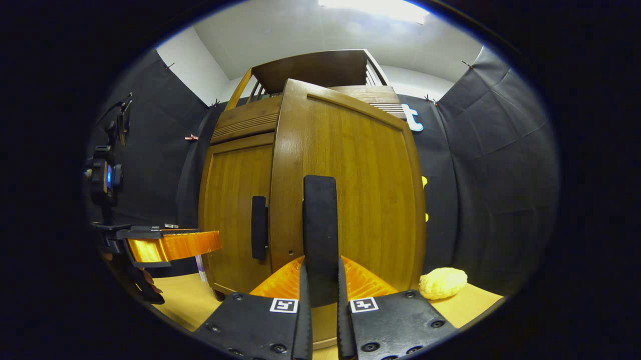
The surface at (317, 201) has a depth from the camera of 13.3 cm.
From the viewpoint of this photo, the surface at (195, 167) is 91.1 cm away.
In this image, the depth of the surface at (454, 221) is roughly 75.9 cm.
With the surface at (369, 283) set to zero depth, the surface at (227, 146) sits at 30.9 cm.
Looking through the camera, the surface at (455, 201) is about 78.5 cm away.
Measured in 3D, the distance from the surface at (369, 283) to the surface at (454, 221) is 109.3 cm.
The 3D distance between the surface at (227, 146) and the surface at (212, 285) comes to 51.1 cm.
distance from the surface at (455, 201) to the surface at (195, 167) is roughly 184.2 cm
